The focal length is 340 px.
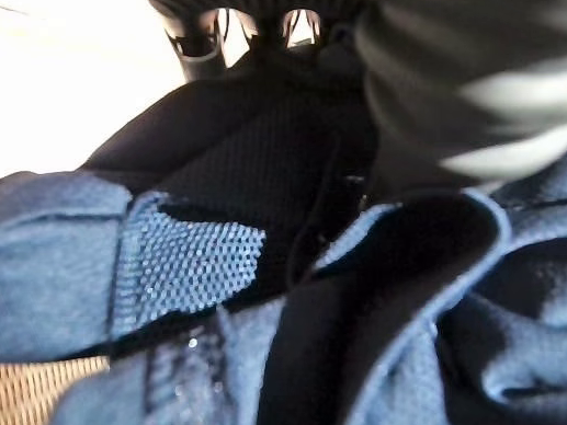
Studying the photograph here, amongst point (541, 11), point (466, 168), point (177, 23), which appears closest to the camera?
point (541, 11)

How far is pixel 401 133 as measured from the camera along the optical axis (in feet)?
0.21

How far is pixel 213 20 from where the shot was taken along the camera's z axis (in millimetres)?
90

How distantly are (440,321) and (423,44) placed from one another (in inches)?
1.91

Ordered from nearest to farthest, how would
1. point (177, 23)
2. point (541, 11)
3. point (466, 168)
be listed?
point (541, 11) → point (466, 168) → point (177, 23)

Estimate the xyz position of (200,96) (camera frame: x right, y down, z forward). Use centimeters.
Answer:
(-2.1, -2.9, 8.7)

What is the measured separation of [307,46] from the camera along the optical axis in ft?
0.29

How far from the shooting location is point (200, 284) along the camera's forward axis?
6.8cm

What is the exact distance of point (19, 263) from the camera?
0.06 meters

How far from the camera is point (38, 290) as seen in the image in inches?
2.52

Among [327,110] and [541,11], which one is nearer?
[541,11]

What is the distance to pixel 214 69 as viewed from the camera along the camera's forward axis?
4.16 inches

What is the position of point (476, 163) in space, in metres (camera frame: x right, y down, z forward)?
(0.035, -0.009, 0.062)

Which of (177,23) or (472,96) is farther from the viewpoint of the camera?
(177,23)

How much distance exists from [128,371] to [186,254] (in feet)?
0.08

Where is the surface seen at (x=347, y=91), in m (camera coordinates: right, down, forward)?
(0.016, -0.031, 0.087)

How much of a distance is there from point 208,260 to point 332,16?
0.06m

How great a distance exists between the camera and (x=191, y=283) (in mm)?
68

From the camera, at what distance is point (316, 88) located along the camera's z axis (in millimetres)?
88

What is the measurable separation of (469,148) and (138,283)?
66 mm

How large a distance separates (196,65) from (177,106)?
0.02 m

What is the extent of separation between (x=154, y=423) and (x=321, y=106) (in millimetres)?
74

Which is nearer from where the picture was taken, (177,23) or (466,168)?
(466,168)
